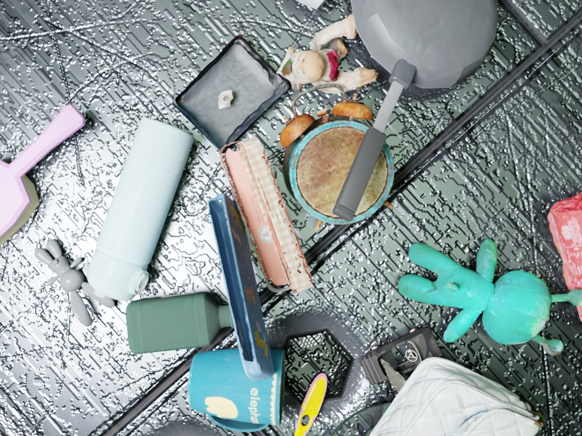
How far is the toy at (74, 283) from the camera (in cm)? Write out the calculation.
Endpoints: (35, 250), (91, 322)
Real size ≈ 11.0 cm
Size in pixels = √((91 − 35)² + (322 − 250)²) = 91 px
Focal length ≈ 570 px
Depth = focal length × real size ÷ size in pixels = 570 × 11.0 ÷ 91 = 68.9 cm
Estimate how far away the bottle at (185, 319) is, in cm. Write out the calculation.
Endpoints: (126, 326), (231, 315)
Real size ≈ 12.2 cm
Size in pixels = √((231 − 126)² + (326 − 315)²) = 106 px
Depth = focal length × real size ÷ size in pixels = 570 × 12.2 ÷ 106 = 65.6 cm
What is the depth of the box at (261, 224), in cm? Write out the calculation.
Endpoints: (239, 141), (296, 293)
Real size ≈ 18.5 cm
Size in pixels = √((296 − 239)² + (293 − 141)²) = 162 px
Depth = focal length × real size ÷ size in pixels = 570 × 18.5 ÷ 162 = 65.1 cm
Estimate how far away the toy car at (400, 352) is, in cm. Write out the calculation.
Endpoints: (365, 373), (436, 340)
Real size ≈ 9.1 cm
Size in pixels = √((436 − 365)² + (373 − 340)²) = 78 px
Depth = focal length × real size ÷ size in pixels = 570 × 9.1 ÷ 78 = 66.5 cm
